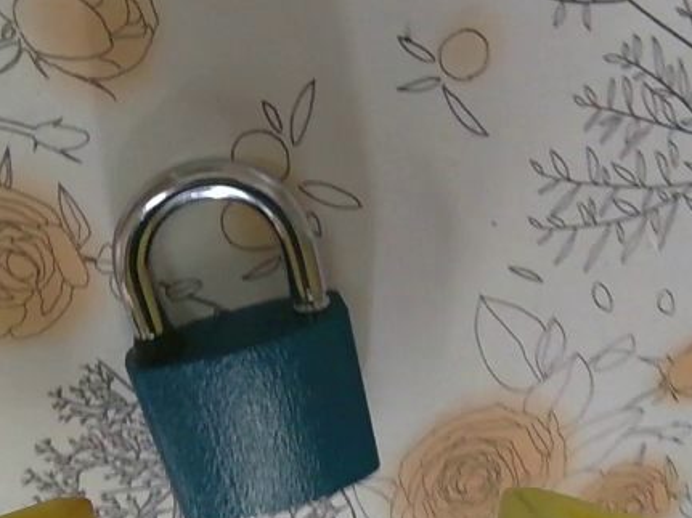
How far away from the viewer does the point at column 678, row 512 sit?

Seen from the camera, the point at column 678, row 512 lies at a depth of 159 mm.

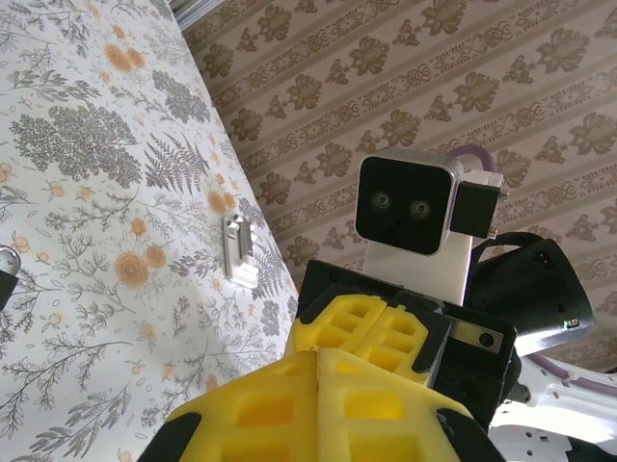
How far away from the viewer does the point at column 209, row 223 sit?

Seen from the camera, the point at column 209, row 223 lies at a depth of 556 mm.

